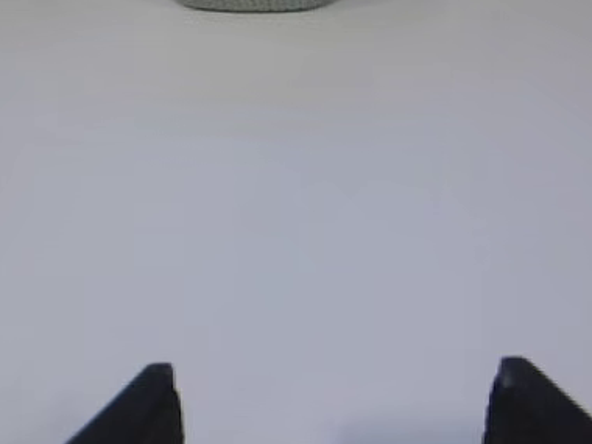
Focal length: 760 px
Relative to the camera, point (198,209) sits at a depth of 16.7 in.
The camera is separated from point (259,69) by 18.8 in.
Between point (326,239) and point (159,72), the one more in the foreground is point (326,239).
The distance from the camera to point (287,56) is 19.0 in.
